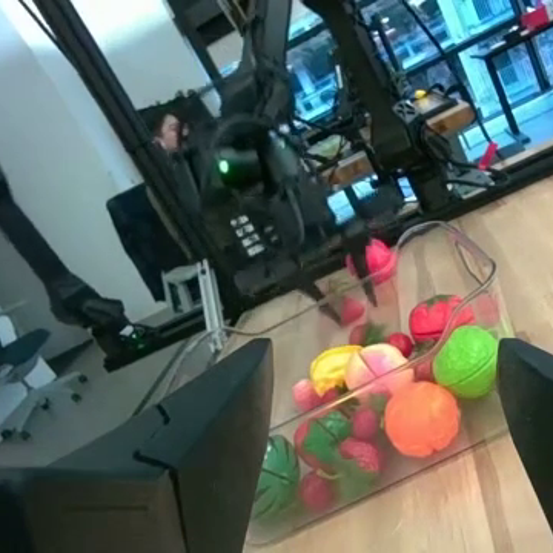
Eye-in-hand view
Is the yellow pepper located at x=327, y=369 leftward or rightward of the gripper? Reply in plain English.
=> To bring the tool in line with the yellow pepper located at x=327, y=369, nudge it left.
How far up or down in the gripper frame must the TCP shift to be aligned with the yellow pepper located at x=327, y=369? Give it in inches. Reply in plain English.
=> In the gripper frame, the vertical correction needed to align with the yellow pepper located at x=327, y=369 is 5.4 in down.
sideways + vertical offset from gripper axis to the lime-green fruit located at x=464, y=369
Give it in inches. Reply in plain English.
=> The sideways and vertical offset from the gripper's axis to the lime-green fruit located at x=464, y=369 is 2.3 in to the right and 4.1 in down.
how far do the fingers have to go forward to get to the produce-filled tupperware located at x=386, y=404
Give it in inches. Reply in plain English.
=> Along the gripper's pointing direction, the produce-filled tupperware located at x=386, y=404 lies ahead of the fingertips by 6.4 in.
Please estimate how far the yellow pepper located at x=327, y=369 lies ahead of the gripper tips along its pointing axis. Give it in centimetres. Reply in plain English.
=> The forward distance from the fingertips along the approach axis to the yellow pepper located at x=327, y=369 is 22.3 cm.
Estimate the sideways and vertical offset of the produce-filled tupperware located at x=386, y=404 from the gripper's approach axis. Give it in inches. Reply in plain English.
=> In the end effector's frame, pointing the fingers straight at the produce-filled tupperware located at x=386, y=404 calls for a shift of 0.4 in to the right and 5.0 in down.
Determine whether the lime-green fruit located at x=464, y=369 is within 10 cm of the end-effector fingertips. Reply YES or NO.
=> NO
